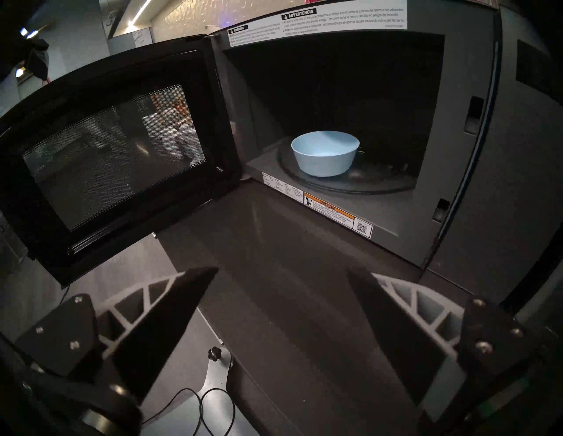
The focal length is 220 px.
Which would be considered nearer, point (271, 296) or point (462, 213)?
point (462, 213)

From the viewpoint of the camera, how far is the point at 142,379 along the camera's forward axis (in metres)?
0.060

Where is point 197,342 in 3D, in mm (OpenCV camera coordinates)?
(-419, 667, 1018)

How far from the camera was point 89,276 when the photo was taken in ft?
4.694

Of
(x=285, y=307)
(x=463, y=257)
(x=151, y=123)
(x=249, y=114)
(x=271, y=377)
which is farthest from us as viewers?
(x=249, y=114)

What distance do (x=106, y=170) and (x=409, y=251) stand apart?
469 mm

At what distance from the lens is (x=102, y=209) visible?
329 millimetres

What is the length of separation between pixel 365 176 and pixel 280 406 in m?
0.355

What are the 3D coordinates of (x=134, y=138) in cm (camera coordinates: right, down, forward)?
(-23.6, -12.1, 32.4)

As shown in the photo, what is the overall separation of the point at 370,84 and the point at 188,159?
0.477 meters

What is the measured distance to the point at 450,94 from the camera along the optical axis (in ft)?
0.498

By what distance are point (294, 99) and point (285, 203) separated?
0.898ft

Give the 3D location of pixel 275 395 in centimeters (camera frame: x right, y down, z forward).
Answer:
(-0.4, 18.4, 19.0)

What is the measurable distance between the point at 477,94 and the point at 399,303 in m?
0.182

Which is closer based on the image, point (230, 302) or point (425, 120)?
point (230, 302)

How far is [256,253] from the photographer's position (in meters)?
0.334

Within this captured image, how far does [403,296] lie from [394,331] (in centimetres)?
1.4

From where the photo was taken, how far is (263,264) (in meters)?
0.317

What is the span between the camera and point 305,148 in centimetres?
41.0

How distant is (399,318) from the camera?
0.069 m

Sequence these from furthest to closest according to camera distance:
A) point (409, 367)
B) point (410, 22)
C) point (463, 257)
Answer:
point (463, 257)
point (410, 22)
point (409, 367)

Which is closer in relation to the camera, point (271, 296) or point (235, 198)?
point (271, 296)

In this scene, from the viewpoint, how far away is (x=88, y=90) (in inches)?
9.42
